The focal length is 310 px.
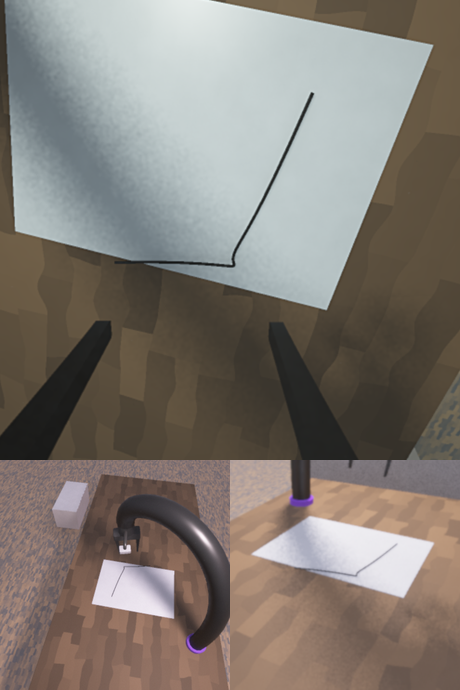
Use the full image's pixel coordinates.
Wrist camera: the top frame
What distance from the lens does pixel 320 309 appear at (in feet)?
1.34

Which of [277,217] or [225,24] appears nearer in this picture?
[225,24]

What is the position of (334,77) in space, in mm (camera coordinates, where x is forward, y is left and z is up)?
(313, -104, 152)

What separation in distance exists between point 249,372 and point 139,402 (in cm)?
19.8

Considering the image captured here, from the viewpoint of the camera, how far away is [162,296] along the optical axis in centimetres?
42.7

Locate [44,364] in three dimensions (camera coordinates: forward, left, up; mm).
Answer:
(498, 305, -221)

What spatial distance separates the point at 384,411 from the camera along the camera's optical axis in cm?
45.4

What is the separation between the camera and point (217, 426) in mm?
503

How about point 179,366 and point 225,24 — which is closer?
point 225,24

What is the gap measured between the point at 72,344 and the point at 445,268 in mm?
524

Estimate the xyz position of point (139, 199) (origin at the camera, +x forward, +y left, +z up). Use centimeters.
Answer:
(37.9, 11.1, 3.8)

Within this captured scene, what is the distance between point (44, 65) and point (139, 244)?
0.23 metres

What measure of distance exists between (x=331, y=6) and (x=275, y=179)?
16.8 centimetres

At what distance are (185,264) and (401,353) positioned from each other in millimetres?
307

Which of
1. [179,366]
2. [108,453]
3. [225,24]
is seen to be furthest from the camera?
[108,453]

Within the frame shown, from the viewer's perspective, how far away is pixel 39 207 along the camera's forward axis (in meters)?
0.40

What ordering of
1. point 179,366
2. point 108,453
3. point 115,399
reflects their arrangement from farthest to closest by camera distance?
point 108,453
point 115,399
point 179,366

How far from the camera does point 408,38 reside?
297mm

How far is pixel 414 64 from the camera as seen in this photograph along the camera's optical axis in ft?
0.99

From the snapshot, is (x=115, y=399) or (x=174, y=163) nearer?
(x=174, y=163)

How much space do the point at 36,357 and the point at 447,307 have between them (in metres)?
0.60

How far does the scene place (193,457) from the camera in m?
0.54

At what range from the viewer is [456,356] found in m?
0.41
